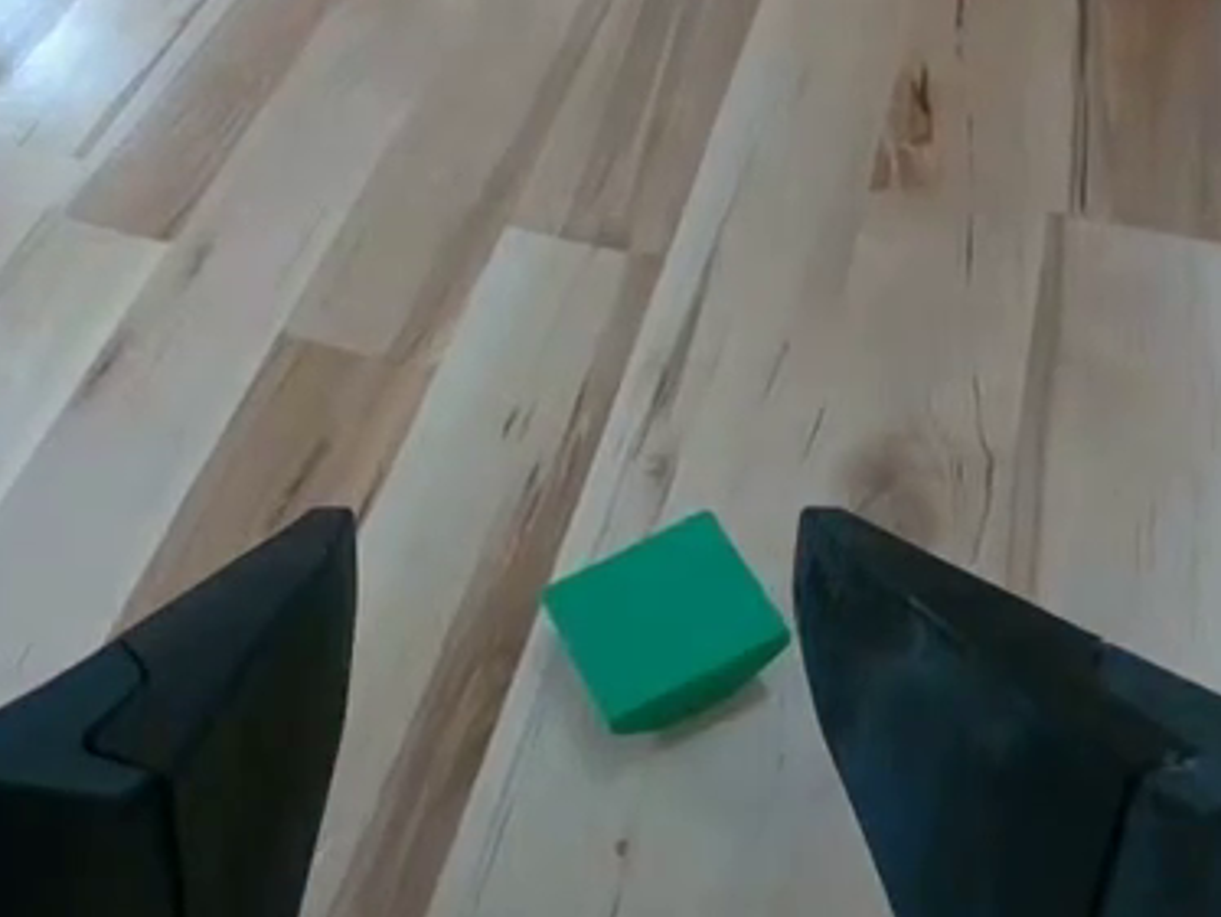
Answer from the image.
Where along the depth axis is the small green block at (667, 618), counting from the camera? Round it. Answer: 20 centimetres
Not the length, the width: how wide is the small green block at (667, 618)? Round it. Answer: 4 centimetres
